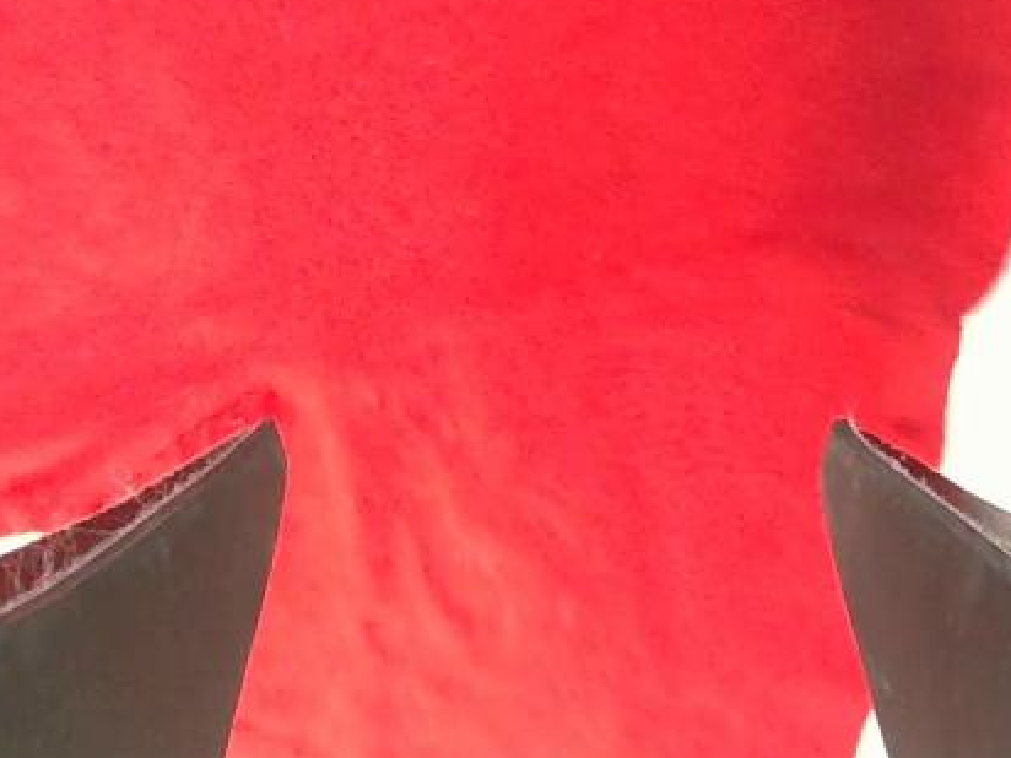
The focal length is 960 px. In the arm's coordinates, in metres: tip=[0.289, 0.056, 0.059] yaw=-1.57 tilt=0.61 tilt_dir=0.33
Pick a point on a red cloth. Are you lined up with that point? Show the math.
Red cloth: at (526, 114)
Going straight down, the gripper lands at: (610, 345)
Error right in the picture: about -0.017 m
Error up in the picture: about 0.047 m
Picture right, in the arm's axes = (cos(yaw), sin(yaw)) = (cos(-1.57), sin(-1.57)) = (0.001, -1.000)
Picture up, in the arm's axes = (-sin(yaw), cos(yaw)) = (1.000, 0.001)
Move = error right * picture right + error up * picture up = -0.017 * (0.001, -1.000) + 0.047 * (1.000, 0.001) = (0.047, 0.017) m
New position = tip + move = (0.289, 0.056) + (0.047, 0.017) = (0.336, 0.073) m
Length of the move = sqrt(0.047^2 + 0.017^2) = 0.050 m
Lined up (within 0.02 m)? 0.050 >= 0.02, so no
